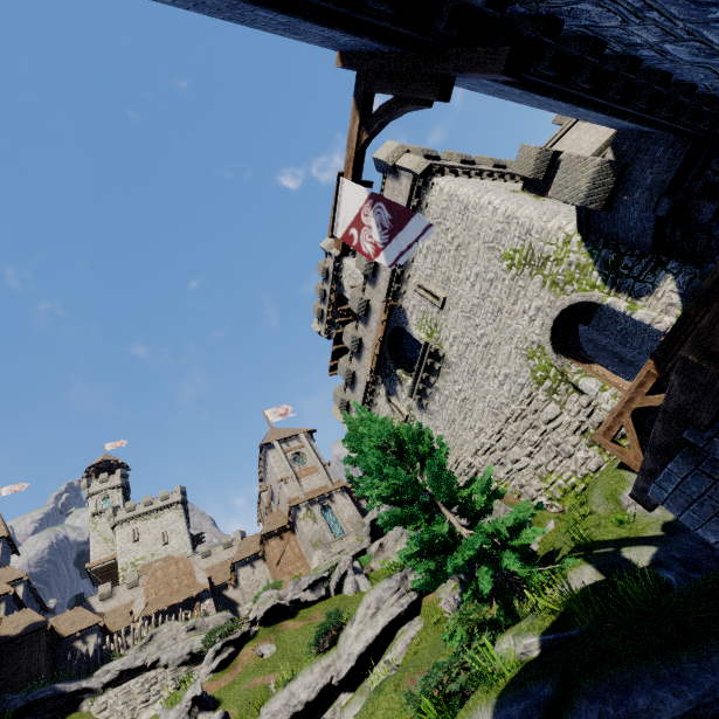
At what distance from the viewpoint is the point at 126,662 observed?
2478 cm

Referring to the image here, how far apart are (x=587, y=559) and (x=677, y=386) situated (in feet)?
25.3

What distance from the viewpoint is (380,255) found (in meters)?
6.38

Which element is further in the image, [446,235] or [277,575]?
[277,575]

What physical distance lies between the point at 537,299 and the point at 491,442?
718 centimetres

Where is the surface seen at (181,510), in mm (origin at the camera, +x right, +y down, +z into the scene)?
(-30130, 25515, 63589)

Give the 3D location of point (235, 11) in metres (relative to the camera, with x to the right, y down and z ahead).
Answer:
(-1.60, -4.51, 4.75)

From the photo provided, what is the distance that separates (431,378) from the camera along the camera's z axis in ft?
71.3

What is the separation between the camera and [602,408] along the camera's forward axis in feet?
45.4

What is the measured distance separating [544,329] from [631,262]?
151 inches

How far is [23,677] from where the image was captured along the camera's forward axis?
27246 millimetres

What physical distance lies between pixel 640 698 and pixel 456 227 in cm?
1772

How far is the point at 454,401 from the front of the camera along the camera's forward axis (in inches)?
819

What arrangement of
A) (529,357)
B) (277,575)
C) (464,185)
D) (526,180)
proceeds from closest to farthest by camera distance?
(529,357)
(464,185)
(526,180)
(277,575)

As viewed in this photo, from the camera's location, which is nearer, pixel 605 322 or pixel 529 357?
pixel 529 357

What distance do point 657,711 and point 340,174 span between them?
335 inches

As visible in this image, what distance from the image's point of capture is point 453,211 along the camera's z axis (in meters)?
18.5

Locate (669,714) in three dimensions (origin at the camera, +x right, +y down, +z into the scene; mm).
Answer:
(3199, 3663, 3952)

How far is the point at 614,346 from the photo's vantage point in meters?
21.7

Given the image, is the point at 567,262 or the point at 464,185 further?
the point at 464,185

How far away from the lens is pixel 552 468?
15608 mm

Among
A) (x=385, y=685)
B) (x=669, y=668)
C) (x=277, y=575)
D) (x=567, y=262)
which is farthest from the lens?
(x=277, y=575)

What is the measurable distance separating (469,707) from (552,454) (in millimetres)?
11442
